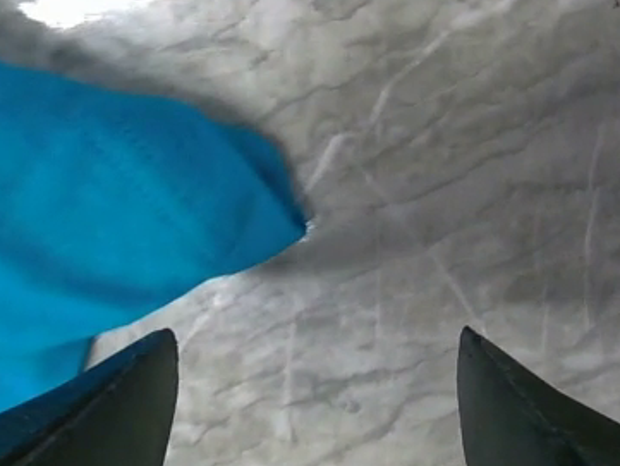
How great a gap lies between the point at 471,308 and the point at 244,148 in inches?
2.60

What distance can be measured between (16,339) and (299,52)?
3.81 inches

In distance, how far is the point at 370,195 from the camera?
15.6cm

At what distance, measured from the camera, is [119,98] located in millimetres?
147

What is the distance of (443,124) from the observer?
5.78 inches

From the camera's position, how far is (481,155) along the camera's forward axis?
0.148 m

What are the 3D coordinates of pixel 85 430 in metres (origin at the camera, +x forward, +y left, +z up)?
(0.097, 0.032, -0.028)

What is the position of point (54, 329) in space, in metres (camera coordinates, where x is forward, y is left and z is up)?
(0.164, 0.062, -0.023)

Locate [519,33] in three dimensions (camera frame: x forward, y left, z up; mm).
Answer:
(137, -43, 40)

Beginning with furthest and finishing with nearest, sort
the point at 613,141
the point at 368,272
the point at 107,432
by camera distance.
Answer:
1. the point at 368,272
2. the point at 613,141
3. the point at 107,432

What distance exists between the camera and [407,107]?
14.7 centimetres

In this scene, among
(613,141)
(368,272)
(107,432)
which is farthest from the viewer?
(368,272)

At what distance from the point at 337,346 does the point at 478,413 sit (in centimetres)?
5.5

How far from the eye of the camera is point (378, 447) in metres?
0.184

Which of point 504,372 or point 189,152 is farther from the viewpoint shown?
point 189,152

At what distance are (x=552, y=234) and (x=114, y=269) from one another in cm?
10.1

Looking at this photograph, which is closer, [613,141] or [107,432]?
[107,432]

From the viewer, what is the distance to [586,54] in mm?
136

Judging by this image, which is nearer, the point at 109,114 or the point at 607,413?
the point at 109,114

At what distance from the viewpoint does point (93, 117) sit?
0.144 m

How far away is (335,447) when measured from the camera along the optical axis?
187 millimetres

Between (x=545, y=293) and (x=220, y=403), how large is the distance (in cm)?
9.2

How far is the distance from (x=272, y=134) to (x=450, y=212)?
0.044 m
